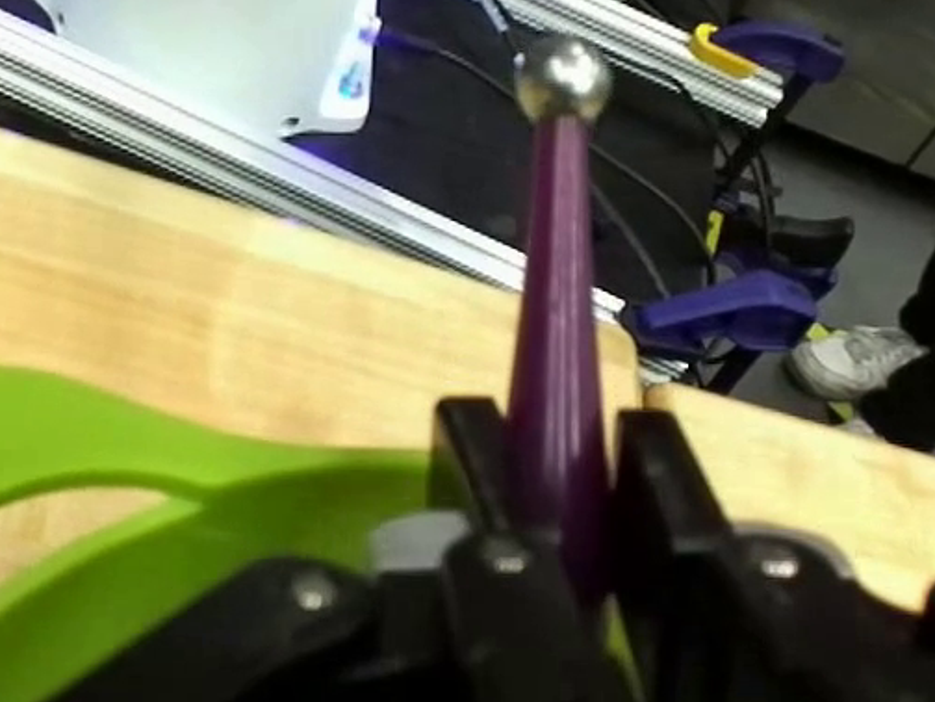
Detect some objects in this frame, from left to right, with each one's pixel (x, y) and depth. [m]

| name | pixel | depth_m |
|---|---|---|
| purple clamp | [757, 311] | 0.595 |
| purple clamp | [807, 56] | 0.791 |

